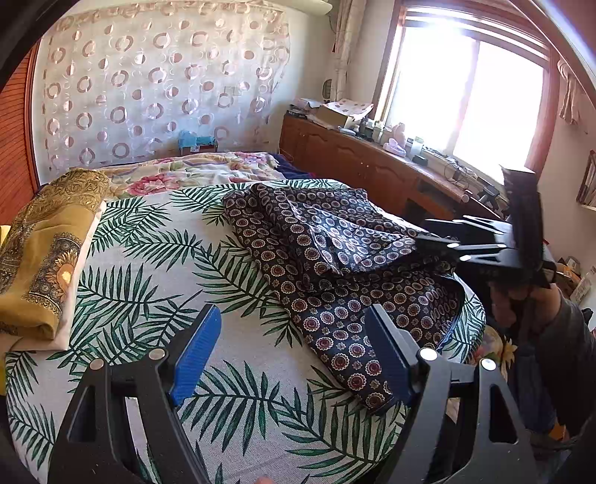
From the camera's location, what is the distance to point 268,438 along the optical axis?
0.421ft

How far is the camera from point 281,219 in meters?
0.290

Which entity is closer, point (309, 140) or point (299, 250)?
point (299, 250)

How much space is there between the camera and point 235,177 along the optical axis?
1.039 meters

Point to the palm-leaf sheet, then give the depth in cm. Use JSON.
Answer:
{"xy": [156, 261], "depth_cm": 23.8}

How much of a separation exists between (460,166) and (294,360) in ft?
5.618

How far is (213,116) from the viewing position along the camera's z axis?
1649mm

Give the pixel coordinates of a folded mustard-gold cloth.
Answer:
(41,257)

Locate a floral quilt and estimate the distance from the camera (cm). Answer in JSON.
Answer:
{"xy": [193, 171], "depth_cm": 100.5}

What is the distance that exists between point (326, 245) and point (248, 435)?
21.1 cm

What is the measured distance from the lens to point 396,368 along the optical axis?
72mm

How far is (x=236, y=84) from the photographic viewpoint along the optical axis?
5.084ft

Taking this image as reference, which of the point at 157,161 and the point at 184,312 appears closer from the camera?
the point at 184,312

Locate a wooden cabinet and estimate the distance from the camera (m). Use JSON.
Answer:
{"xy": [357, 168], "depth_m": 1.542}

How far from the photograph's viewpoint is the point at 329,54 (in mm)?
1672

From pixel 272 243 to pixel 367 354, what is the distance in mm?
170

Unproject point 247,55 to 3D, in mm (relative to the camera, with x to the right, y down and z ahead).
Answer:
(-374, -1653, 1395)

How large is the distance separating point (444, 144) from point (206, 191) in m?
1.786

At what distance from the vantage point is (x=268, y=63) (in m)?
1.532

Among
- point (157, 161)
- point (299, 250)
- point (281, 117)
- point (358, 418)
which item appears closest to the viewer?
point (358, 418)

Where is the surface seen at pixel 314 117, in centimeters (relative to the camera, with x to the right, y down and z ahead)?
(19.7, -116.8, 176.9)
